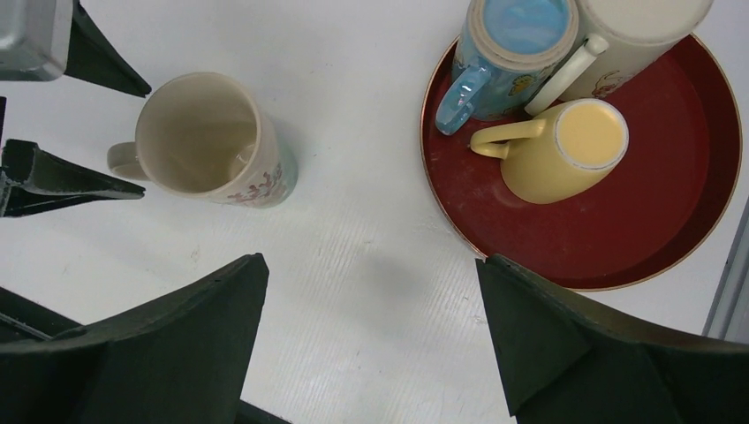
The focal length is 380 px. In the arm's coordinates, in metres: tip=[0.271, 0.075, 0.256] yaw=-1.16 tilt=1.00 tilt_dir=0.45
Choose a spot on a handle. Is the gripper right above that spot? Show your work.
Handle: pixel (593, 46)
Spot straight below the gripper: (386, 257)
Gap right in the image ≈ 0.166 m
Gap up in the image ≈ 0.161 m
Image right, in the arm's axes = (cos(yaw), sin(yaw)) = (cos(-1.16), sin(-1.16)) = (0.399, -0.917)
Image up, in the arm's axes = (-sin(yaw), cos(yaw)) = (0.917, 0.399)
Move = gap right · image right + gap up · image up = 0.166 · (0.399, -0.917) + 0.161 · (0.917, 0.399) = (0.214, -0.088) m
Goal = tip + move = (0.271, 0.075) + (0.214, -0.088) = (0.485, -0.013) m
Length of the move = √(0.214² + (-0.088)²) = 0.231 m
Lined up (within 0.02 m)? 0.231 ≥ 0.02, so no
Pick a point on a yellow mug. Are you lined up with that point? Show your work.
Yellow mug: pixel (563, 150)
Spot straight below the gripper: (386, 257)
Gap right in the image ≈ 0.136 m
Gap up in the image ≈ 0.078 m
Image right, in the arm's axes = (cos(yaw), sin(yaw)) = (cos(-1.16), sin(-1.16)) = (0.399, -0.917)
Image up, in the arm's axes = (-sin(yaw), cos(yaw)) = (0.917, 0.399)
Move = gap right · image right + gap up · image up = 0.136 · (0.399, -0.917) + 0.078 · (0.917, 0.399) = (0.126, -0.094) m
Goal = tip + move = (0.271, 0.075) + (0.126, -0.094) = (0.397, -0.019) m
Length of the move = √(0.126² + (-0.094)²) = 0.157 m
Lined up (within 0.02 m)? 0.157 ≥ 0.02, so no
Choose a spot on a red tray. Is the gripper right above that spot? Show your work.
Red tray: pixel (601, 238)
Spot straight below the gripper: (386, 257)
Gap right in the image ≈ 0.215 m
Gap up in the image ≈ 0.015 m
Image right, in the arm's axes = (cos(yaw), sin(yaw)) = (cos(-1.16), sin(-1.16)) = (0.399, -0.917)
Image up, in the arm's axes = (-sin(yaw), cos(yaw)) = (0.917, 0.399)
Move = gap right · image right + gap up · image up = 0.215 · (0.399, -0.917) + 0.015 · (0.917, 0.399) = (0.100, -0.191) m
Goal = tip + move = (0.271, 0.075) + (0.100, -0.191) = (0.371, -0.116) m
Length of the move = √(0.100² + (-0.191)²) = 0.216 m
Lined up (within 0.02 m)? 0.216 ≥ 0.02, so no
